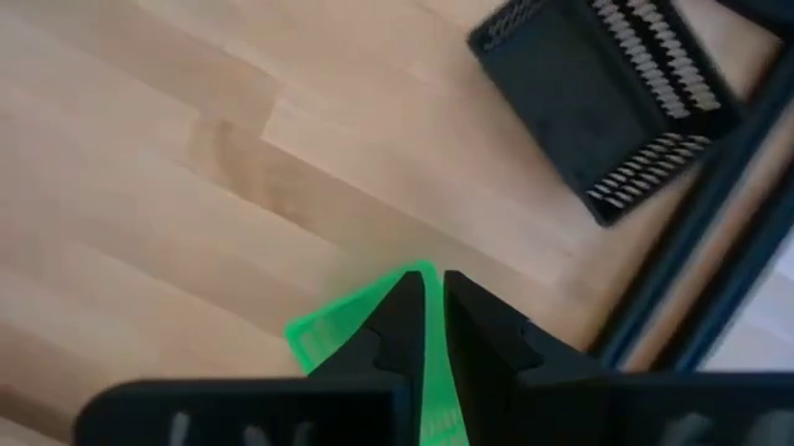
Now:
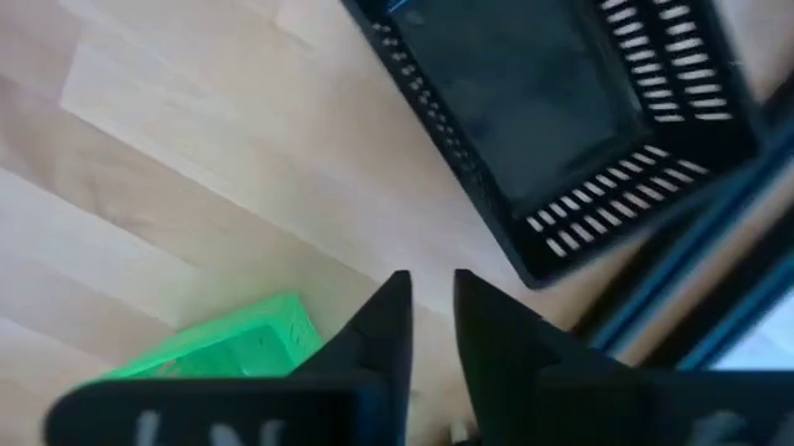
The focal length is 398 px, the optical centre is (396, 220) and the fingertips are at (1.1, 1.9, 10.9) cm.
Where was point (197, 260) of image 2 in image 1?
[341, 242]
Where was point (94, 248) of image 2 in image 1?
[270, 239]
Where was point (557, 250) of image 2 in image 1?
[616, 204]
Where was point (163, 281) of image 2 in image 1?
[315, 261]
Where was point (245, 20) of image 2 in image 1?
[386, 71]
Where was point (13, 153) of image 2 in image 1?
[223, 173]
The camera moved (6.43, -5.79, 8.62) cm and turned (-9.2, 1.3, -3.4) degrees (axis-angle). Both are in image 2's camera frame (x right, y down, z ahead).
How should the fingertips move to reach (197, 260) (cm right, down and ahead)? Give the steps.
Same point in image 1: (341, 242)
Lens distortion: small
With the camera's turn undone = (341, 242) rotated by (9.2, -1.3, 3.4) degrees = (332, 174)
Parallax in x = 332 - 197 = 135 px
Pixels from centre = 332 - 396 = -64 px
Depth = (focal length · move right - pixels from centre · move ahead) / parallax = (398 · 6.43 - (-64) · 8.62) / 135 = (2559.14 - (-551.68)) / 135 = 3110.82 / 135 = 23.0 cm
Right of the camera = (x - centre x) · depth / focal length = (197 - 396) · 23.0 / 398 = -11.5 cm
Down from the camera = (y - centre y) · depth / focal length = (260 - 220) · 23.0 / 398 = 2.3 cm
From the fingertips = (right, down, depth) - fingertips = (-11.5, 2.3, 23.0) - (1.1, 1.9, 10.9) = (-12.6, 0.4, 12.1) cm
Would the fingertips close on that exact spot? no
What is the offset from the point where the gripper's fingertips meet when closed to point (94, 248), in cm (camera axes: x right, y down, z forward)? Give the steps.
Same point in image 1: (270, 239)
Lens distortion: small
With the camera's turn undone = (270, 239) rotated by (9.2, -1.3, 3.4) degrees = (260, 167)
Parallax in x = 260 - 94 = 166 px
Pixels from centre = 260 - 396 = -136 px
Depth = (focal length · move right - pixels from centre · move ahead) / parallax = (398 · 6.43 - (-136) · 8.62) / 166 = (2559.14 - (-1172.32)) / 166 = 3731.46 / 166 = 22.5 cm
Right of the camera ≈ -17.3 cm
Down from the camera ≈ 1.6 cm
From the fingertips = (right, down, depth) - fingertips = (-17.3, 1.6, 22.5) - (1.1, 1.9, 10.9) = (-18.4, -0.3, 11.6) cm
Would the fingertips close on that exact spot? no
